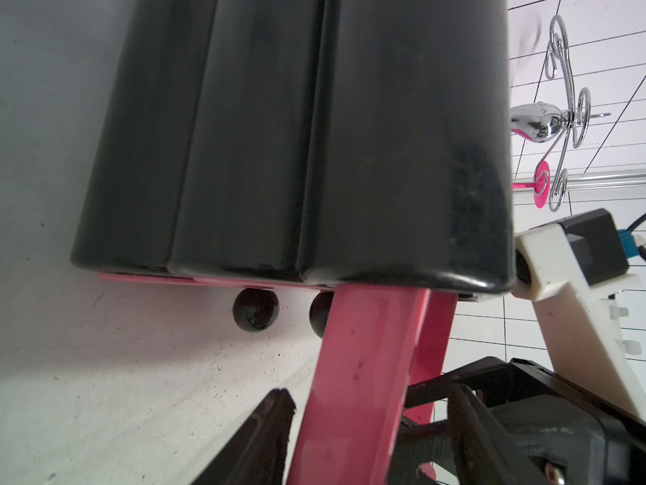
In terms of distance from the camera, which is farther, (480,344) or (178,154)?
(480,344)

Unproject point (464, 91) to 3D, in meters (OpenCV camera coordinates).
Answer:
(0.037, -0.037, 0.067)

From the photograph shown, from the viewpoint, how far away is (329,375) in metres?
0.077

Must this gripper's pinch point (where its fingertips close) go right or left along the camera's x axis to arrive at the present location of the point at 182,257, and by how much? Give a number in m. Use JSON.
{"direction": "left", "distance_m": 0.057}

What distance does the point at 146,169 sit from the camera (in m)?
0.113

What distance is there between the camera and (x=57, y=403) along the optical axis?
0.138 metres

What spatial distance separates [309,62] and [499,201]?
7.1 centimetres

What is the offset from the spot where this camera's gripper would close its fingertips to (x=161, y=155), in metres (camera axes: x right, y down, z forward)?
(-0.073, -0.082, 0.018)

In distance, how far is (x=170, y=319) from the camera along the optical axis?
18.2cm

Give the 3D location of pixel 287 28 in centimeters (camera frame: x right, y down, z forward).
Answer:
(-1.1, -6.6, 9.2)

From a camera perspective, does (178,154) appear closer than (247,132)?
No

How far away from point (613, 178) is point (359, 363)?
917 mm

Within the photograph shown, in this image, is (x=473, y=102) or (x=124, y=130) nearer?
(x=473, y=102)

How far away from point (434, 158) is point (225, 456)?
0.083 meters

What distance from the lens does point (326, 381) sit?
0.253ft

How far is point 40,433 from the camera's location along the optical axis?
13.4cm

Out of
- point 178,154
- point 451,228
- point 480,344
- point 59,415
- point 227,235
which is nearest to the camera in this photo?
point 451,228

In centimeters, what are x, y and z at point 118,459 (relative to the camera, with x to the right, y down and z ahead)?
(-10.6, 10.7, 15.8)

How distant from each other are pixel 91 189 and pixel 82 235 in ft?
0.058

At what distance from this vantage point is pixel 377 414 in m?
0.072

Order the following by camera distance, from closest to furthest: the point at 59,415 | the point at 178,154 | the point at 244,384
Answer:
the point at 178,154, the point at 59,415, the point at 244,384

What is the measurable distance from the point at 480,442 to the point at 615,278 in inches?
4.44

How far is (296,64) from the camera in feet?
0.296

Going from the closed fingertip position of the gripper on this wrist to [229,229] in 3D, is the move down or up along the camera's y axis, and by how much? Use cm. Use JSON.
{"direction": "up", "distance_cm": 5.4}

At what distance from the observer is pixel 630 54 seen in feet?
1.205

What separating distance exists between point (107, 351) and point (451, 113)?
18.6 cm

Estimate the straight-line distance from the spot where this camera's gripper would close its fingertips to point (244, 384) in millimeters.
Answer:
172
